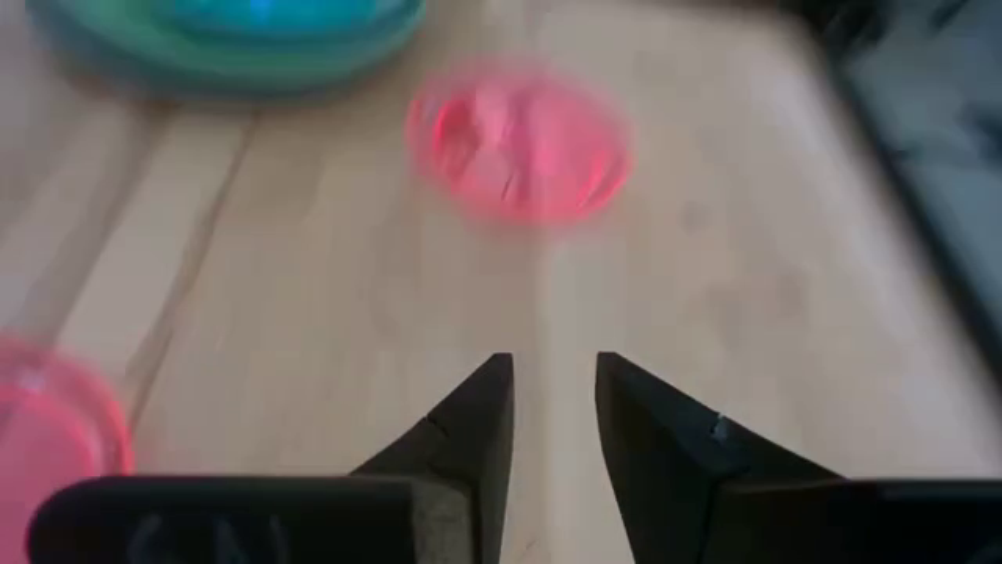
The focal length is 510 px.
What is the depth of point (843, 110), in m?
0.48
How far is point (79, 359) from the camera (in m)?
0.23
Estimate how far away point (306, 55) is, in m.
0.32
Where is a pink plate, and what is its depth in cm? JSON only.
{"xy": [517, 138], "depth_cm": 36.8}
